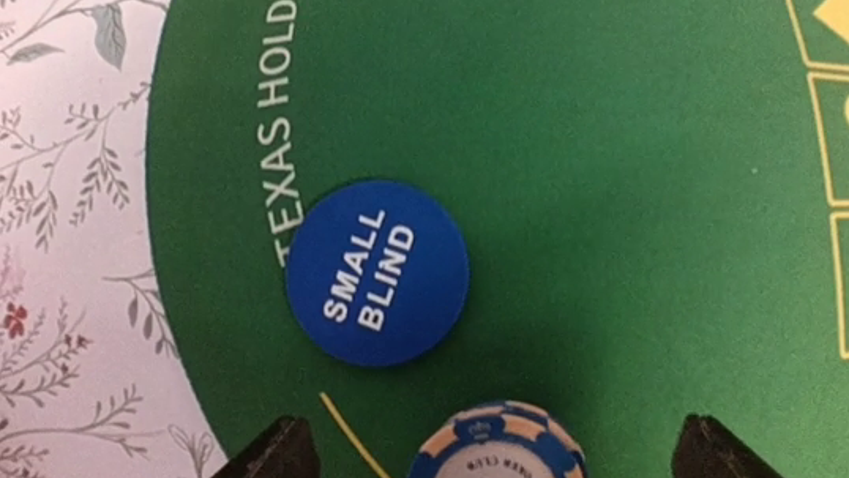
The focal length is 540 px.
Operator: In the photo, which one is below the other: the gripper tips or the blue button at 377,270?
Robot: The gripper tips.
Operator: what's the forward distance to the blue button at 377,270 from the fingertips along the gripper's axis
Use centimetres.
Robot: 4.8 centimetres.
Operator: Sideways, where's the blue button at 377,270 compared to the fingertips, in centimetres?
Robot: Left 3.0 centimetres.
